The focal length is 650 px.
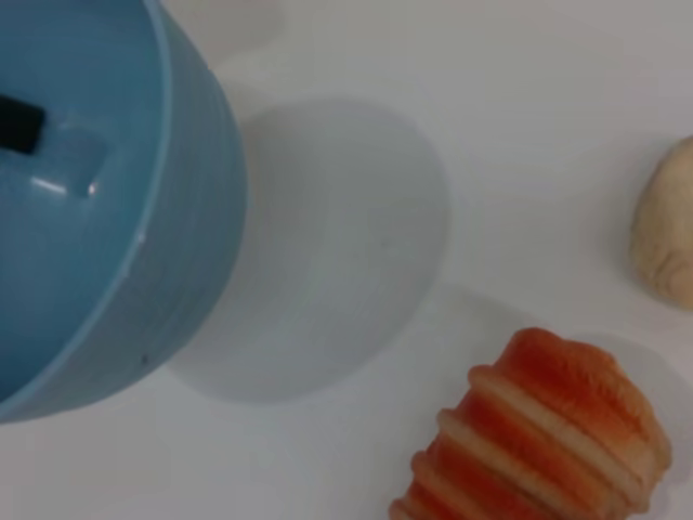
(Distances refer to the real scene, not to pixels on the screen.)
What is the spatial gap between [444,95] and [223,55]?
5.43 inches

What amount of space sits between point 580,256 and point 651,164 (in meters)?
0.048

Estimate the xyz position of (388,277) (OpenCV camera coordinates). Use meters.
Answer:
(0.015, 0.007, 0.282)

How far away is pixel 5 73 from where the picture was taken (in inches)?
11.01

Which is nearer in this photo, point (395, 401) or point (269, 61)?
point (395, 401)

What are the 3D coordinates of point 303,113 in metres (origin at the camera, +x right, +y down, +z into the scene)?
(-0.026, -0.076, 0.335)

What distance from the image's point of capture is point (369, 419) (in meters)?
0.260

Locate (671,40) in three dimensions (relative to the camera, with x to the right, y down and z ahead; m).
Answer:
(0.137, -0.096, 0.286)

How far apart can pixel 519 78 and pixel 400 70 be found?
0.193 feet

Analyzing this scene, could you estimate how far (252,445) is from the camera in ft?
0.889

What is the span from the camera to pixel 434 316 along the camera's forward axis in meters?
0.269

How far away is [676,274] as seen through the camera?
0.222m

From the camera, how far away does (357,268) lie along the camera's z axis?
0.289m

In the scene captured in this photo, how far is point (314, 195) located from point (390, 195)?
3.8cm

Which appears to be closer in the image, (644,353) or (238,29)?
(644,353)

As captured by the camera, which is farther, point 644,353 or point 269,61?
point 269,61

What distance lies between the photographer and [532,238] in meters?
0.269

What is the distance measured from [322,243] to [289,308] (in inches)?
1.32

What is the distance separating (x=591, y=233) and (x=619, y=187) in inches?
0.89

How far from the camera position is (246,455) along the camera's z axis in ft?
0.886

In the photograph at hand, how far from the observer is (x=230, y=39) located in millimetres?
378
